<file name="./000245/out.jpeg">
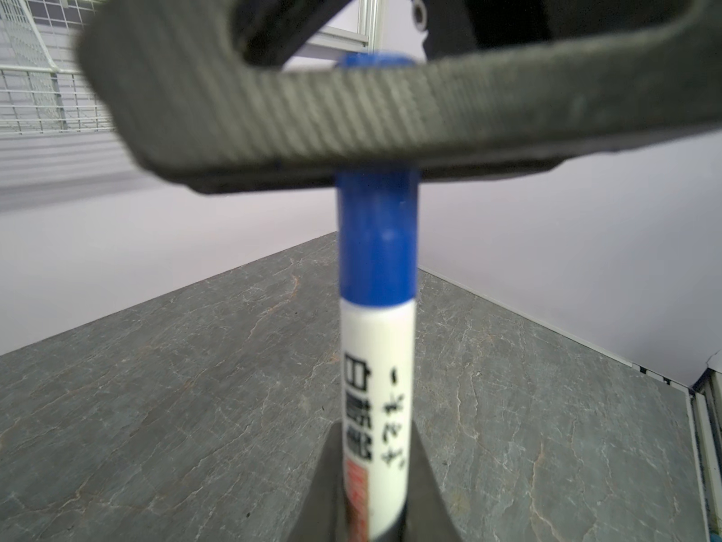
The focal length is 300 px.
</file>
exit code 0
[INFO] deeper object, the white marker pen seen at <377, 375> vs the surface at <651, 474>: the surface at <651, 474>
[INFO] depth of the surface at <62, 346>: 41.4 cm
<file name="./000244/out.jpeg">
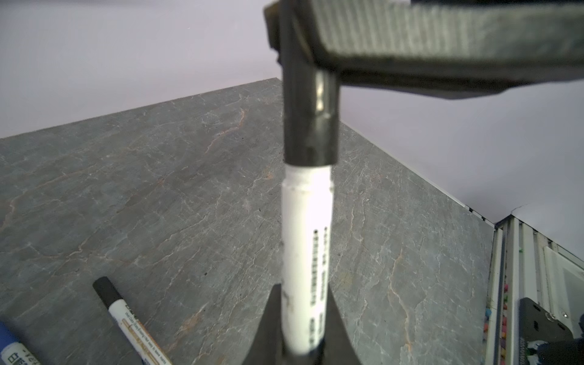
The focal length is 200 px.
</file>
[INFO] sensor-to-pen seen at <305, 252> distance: 5.1 cm
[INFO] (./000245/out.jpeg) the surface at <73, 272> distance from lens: 42.7 cm
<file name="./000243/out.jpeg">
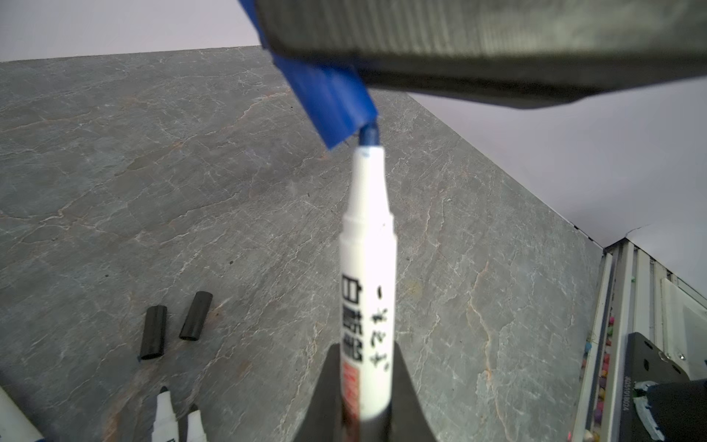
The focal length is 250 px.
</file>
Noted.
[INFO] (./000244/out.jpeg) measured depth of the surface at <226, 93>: 55.3 cm
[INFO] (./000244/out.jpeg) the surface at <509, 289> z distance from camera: 36.3 cm
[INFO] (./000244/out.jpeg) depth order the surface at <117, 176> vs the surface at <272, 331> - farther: the surface at <117, 176>
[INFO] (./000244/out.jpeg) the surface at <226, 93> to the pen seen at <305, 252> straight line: 58.5 cm
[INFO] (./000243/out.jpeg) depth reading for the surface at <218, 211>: 26.8 cm
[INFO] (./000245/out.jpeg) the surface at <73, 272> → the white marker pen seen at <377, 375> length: 54.7 cm
